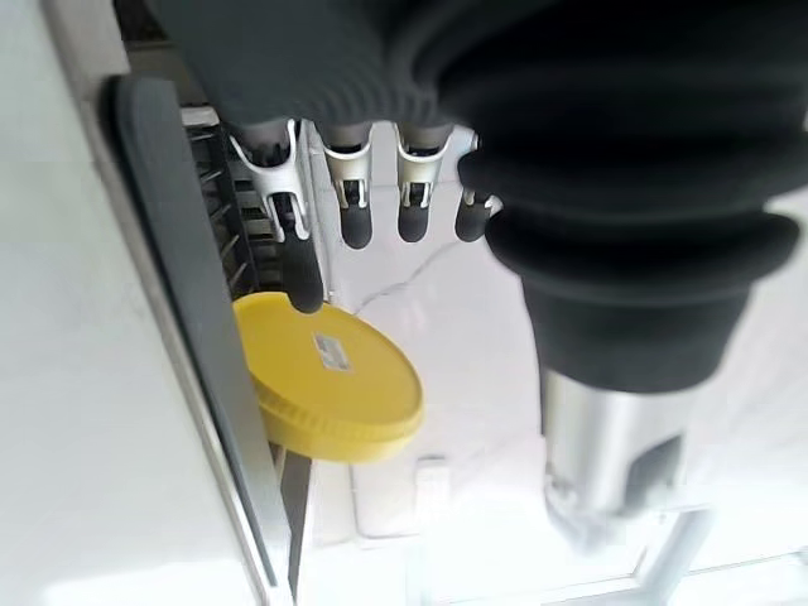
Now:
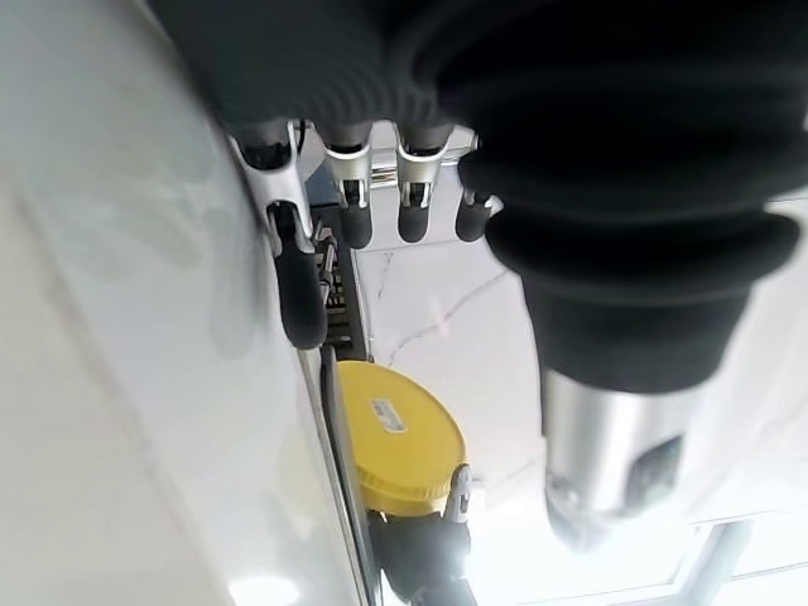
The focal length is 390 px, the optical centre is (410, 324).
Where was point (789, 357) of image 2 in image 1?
[769, 339]
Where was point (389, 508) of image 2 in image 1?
[322, 453]
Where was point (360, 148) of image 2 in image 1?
on the gripper
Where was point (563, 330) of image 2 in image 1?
on the gripper
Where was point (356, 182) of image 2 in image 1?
on the gripper
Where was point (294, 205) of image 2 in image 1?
on the gripper
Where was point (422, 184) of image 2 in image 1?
on the gripper
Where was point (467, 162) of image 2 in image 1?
on the gripper
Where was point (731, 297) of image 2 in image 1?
on the gripper
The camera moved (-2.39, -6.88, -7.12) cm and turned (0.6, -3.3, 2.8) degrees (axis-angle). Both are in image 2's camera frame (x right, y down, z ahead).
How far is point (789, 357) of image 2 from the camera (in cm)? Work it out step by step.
In image 1: (769, 339)
Lens distortion: small
Corrected for the turn = (769, 339) rotated by (-0.6, 3.3, -2.8) degrees = (813, 325)
Parallax in y = 325 - 357 = -32 px
Pixels from centre = 325 - 324 = 1 px
Depth = (focal length * move down - pixels from centre * move ahead) / parallax = (390 * (-6.88) - 1 * (-7.12)) / (-32) = (-2683.2 - (-7.12)) / (-32) = -2676.08 / (-32) = 83.6 cm
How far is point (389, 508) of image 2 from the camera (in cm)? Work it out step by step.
In image 1: (322, 453)
Lens distortion: small
Corrected for the turn = (322, 453) rotated by (-0.6, 3.3, -2.8) degrees = (351, 460)
Parallax in y = 460 - 508 = -48 px
Pixels from centre = 460 - 324 = 136 px
Depth = (focal length * move down - pixels from centre * move ahead) / parallax = (390 * (-6.88) - 136 * (-7.12)) / (-48) = (-2683.2 - (-968.32)) / (-48) = -1714.88 / (-48) = 35.7 cm
